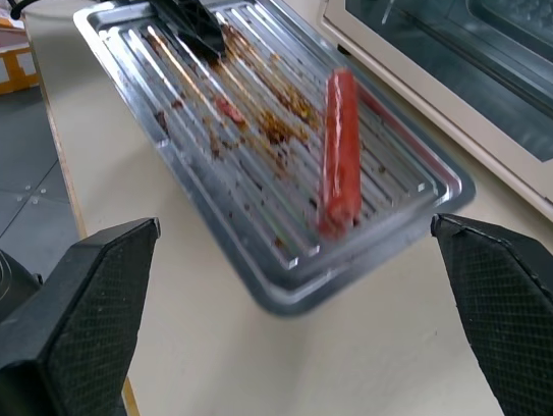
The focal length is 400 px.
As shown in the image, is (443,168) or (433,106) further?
(433,106)

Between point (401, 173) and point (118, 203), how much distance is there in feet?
0.542

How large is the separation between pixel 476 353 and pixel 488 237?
0.024 metres

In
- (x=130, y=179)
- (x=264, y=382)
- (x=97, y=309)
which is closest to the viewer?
(x=97, y=309)

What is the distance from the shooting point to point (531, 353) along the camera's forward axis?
6.6 centimetres

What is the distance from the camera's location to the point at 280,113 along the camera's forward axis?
9.48 inches

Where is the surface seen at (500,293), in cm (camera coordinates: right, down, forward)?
(4.2, 1.6, 7.4)

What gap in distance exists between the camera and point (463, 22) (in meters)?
0.381

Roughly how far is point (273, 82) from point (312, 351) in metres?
0.160

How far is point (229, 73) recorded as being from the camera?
24.8cm

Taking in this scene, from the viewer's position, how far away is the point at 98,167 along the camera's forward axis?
9.93 inches

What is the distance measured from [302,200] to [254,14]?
15.6 centimetres

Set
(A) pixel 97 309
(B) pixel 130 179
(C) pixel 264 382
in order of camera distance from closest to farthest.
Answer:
(A) pixel 97 309 → (C) pixel 264 382 → (B) pixel 130 179

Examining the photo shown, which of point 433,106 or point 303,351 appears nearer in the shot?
point 303,351

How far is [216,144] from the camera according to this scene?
22.1 centimetres

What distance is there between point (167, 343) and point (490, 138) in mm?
265

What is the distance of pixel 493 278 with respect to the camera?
77mm

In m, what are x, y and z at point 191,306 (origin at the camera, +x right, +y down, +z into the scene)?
(-0.041, 0.048, 0.197)

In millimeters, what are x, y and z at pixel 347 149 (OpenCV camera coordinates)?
(38, -31, 213)

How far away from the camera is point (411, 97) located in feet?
1.102

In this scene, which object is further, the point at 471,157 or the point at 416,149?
the point at 471,157

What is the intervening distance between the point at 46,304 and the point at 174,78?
7.78 inches

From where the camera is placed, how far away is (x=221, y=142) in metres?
0.223
